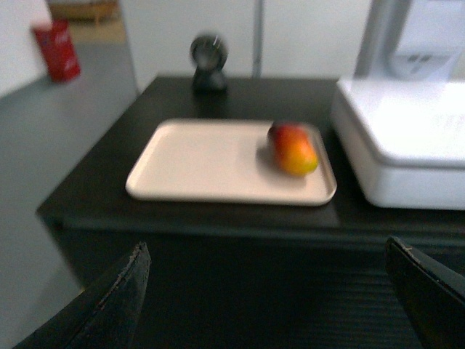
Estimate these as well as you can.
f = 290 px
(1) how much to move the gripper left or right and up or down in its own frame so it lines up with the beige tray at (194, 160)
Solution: left 8.4 cm and down 15.2 cm
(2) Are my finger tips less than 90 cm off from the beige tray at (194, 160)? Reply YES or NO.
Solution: YES
